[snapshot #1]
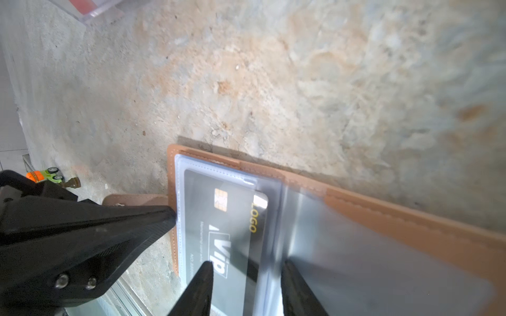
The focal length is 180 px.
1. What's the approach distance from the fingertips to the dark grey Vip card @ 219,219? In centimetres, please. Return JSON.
{"answer_cm": 2.5}
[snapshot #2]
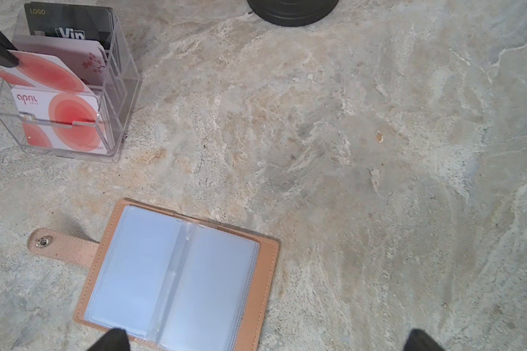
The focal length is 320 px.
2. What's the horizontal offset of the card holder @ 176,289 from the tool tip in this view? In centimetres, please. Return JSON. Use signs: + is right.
{"right_cm": -7.7}
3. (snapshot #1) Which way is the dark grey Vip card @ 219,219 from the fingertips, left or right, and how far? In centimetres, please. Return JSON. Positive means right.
{"right_cm": -1.8}
